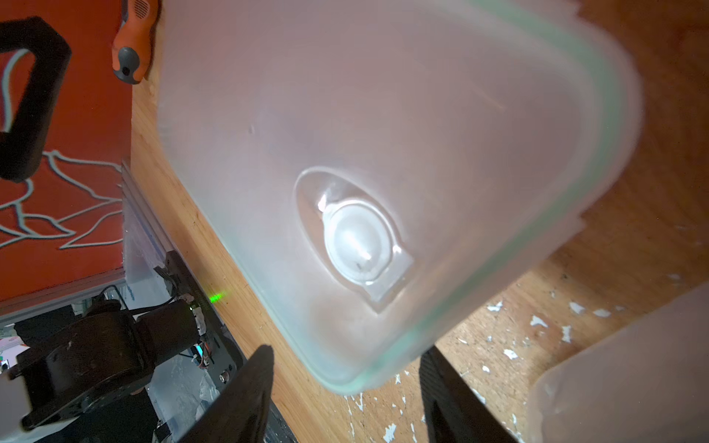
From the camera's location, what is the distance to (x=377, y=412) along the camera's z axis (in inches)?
7.57

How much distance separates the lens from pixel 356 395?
20.3 cm

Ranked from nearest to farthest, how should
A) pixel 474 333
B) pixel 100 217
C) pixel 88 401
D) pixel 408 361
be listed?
pixel 474 333 → pixel 408 361 → pixel 88 401 → pixel 100 217

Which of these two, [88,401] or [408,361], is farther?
[88,401]

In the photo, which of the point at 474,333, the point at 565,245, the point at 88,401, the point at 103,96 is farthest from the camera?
the point at 103,96

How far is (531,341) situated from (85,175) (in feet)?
2.093

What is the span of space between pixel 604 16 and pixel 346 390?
25.3 centimetres

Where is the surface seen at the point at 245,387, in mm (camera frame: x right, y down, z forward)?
(-29, 46, 72)

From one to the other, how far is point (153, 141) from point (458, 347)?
43.7cm

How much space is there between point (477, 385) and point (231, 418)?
140 millimetres

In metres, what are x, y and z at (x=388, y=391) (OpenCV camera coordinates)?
(0.030, 0.120, 0.182)

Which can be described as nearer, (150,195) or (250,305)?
(250,305)

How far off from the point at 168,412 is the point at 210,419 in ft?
2.390

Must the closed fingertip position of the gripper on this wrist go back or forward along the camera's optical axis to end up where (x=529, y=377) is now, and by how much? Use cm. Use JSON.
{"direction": "forward", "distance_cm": 3.2}

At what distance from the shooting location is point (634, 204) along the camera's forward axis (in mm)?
96

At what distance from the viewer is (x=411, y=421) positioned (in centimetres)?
17.5

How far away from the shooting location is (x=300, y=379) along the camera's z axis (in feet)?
0.803

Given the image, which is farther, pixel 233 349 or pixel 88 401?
pixel 233 349

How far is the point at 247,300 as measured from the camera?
278mm

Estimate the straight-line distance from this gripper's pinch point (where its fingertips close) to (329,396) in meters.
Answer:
0.163

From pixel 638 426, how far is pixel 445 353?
0.079 meters

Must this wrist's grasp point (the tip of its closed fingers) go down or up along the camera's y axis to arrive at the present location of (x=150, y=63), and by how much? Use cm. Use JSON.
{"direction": "up", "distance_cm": 23.3}

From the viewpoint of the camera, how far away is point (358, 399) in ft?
0.665

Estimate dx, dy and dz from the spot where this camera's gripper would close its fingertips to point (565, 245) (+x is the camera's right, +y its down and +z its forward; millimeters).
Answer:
(96, -38, 15)

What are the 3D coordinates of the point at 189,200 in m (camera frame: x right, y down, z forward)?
(-0.204, -0.019, 0.321)

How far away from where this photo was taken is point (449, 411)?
7.0cm

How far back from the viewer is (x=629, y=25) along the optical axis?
8.9 cm
